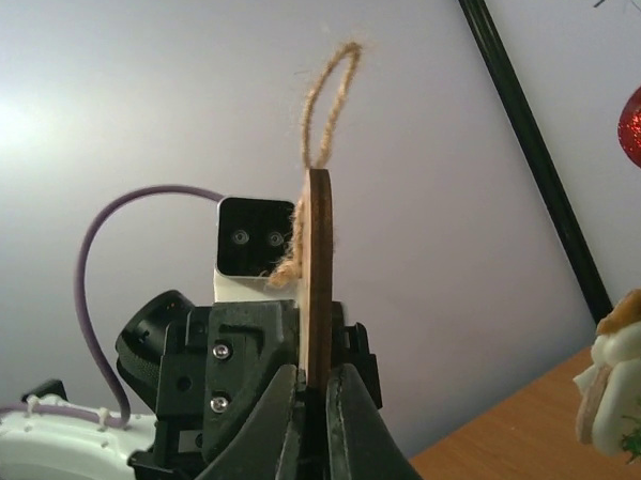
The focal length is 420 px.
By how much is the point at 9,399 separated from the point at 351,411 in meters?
0.729

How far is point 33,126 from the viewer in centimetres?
61.6

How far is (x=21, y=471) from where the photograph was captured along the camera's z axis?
348 millimetres

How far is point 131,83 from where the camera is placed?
0.653 metres

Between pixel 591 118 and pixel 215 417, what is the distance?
77.6 centimetres

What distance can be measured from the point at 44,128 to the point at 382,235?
0.565 metres

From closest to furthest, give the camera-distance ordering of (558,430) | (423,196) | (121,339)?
(121,339) → (558,430) → (423,196)

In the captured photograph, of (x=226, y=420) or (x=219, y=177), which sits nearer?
(x=226, y=420)

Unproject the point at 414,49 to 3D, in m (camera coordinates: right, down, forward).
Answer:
(0.174, -0.353, 0.775)

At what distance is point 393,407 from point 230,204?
635 mm

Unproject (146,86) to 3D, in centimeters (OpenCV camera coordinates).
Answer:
(-27.8, -24.5, 65.9)

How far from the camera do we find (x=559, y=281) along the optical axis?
83.5 centimetres

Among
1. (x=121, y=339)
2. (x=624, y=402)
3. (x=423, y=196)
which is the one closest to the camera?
(x=121, y=339)

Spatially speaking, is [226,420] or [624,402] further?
[624,402]

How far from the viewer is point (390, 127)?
0.758 meters

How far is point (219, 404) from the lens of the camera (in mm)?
153

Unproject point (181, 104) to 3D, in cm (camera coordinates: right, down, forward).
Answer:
(-22.5, -22.0, 67.1)

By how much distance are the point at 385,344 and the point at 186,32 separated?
626 millimetres

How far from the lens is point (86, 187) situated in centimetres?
63.0

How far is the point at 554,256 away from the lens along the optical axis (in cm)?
83.5

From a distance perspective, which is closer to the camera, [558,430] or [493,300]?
[558,430]

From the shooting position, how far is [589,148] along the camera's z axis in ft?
2.365

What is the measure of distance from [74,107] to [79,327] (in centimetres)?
33.7
